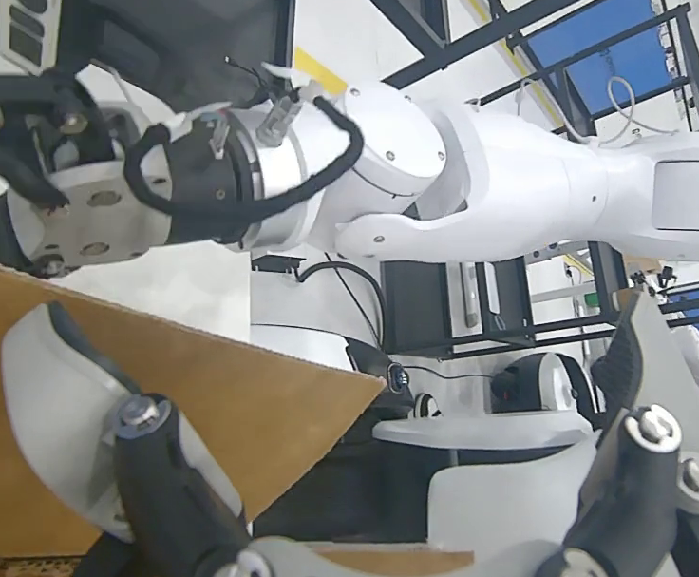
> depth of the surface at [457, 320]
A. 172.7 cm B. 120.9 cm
A. 172.7 cm
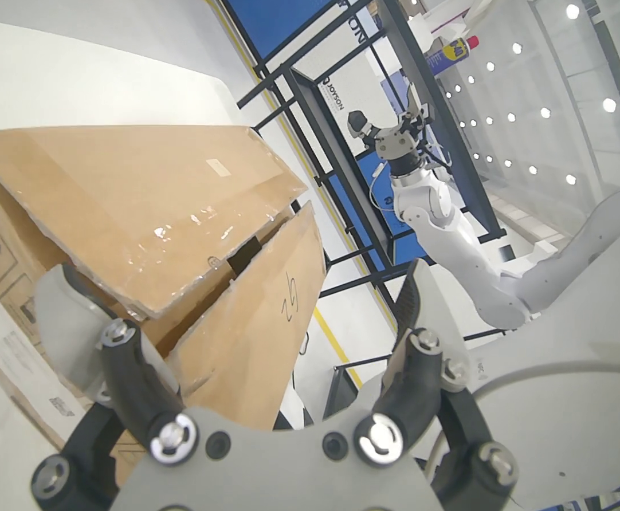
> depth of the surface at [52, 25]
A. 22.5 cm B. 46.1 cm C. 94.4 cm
C. 94.4 cm
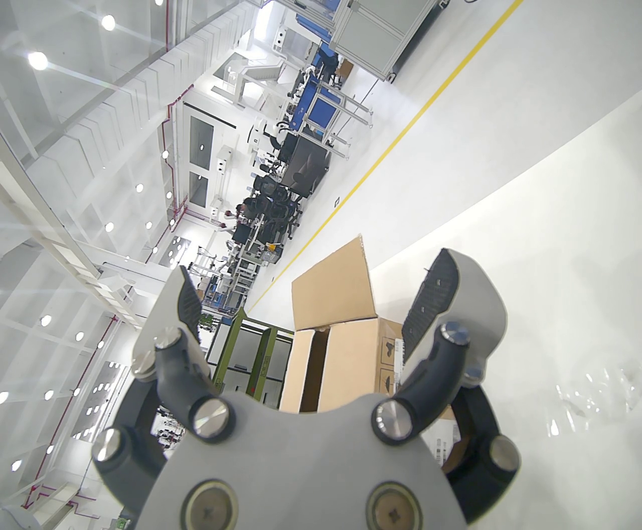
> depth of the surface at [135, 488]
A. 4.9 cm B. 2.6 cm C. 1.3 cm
A. 4.9 cm
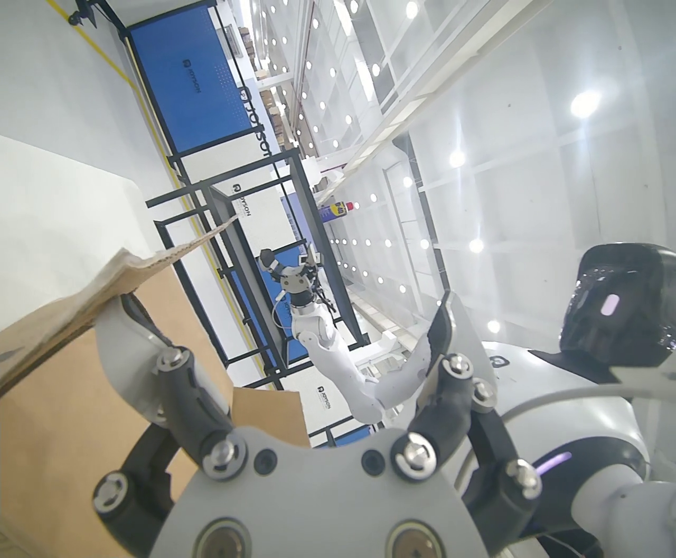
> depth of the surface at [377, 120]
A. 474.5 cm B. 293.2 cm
A. 474.5 cm
